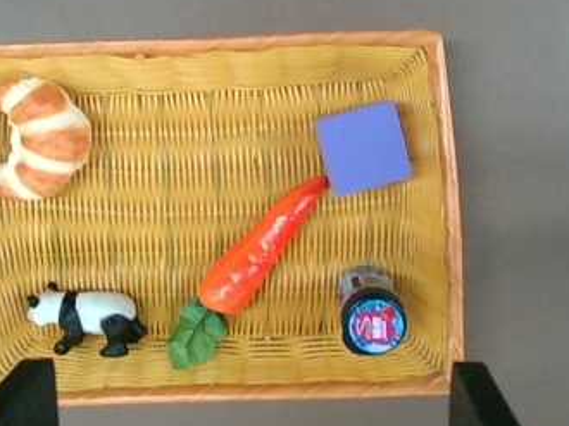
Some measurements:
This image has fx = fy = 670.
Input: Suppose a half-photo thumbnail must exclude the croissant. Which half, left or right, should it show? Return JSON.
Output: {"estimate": "right"}
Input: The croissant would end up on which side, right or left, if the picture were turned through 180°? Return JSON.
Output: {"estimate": "right"}
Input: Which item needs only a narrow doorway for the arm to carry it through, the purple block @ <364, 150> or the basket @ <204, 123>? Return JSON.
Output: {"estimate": "the purple block"}
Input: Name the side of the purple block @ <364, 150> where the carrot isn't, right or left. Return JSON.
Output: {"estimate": "right"}
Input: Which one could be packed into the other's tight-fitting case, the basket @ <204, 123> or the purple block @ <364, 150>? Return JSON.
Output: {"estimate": "the purple block"}
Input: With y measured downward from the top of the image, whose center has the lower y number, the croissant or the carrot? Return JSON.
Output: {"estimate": "the croissant"}
